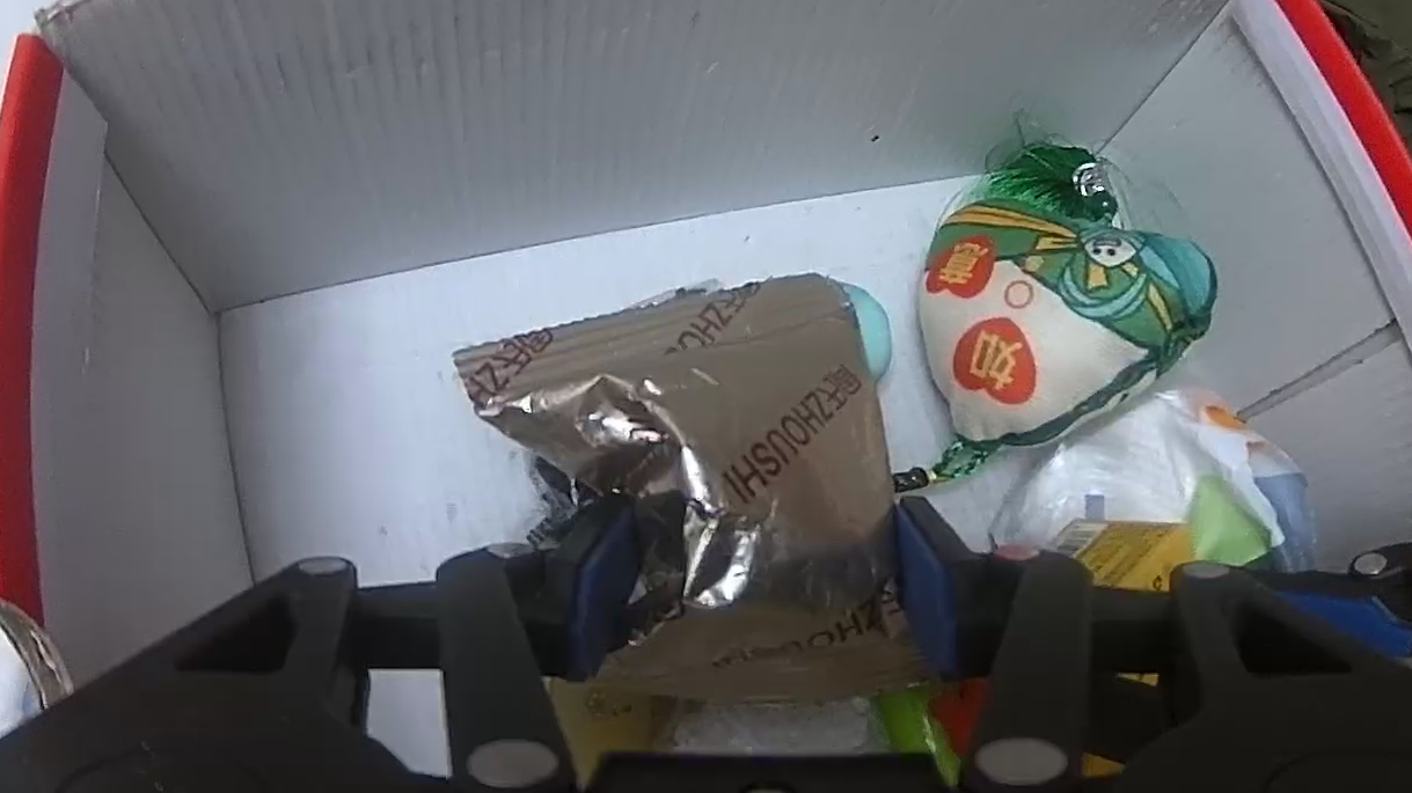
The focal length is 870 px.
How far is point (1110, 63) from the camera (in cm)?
22.3
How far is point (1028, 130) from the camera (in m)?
0.245
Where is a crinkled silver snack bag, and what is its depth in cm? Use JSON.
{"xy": [733, 410], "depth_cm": 14.0}
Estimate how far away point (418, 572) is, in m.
0.178
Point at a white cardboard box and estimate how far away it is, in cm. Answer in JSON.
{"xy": [283, 169], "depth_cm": 15.6}
